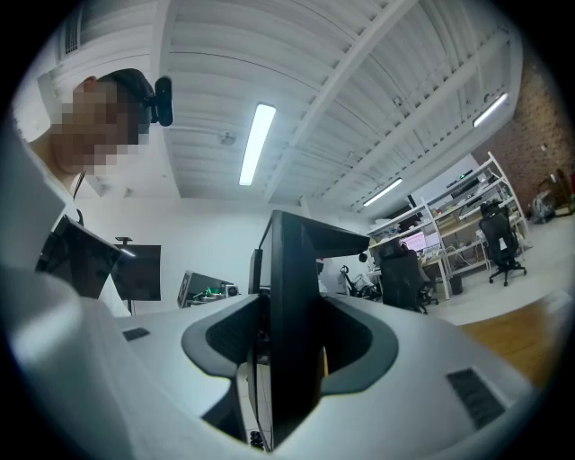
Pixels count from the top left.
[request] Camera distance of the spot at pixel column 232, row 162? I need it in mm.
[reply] Estimated at 1980 millimetres.
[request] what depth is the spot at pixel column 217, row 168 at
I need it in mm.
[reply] It's 2015 millimetres away.
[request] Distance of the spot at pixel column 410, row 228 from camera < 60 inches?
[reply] no
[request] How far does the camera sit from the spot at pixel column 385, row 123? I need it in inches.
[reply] 62.8 inches, roughly.
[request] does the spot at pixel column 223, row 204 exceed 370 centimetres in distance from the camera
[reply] no
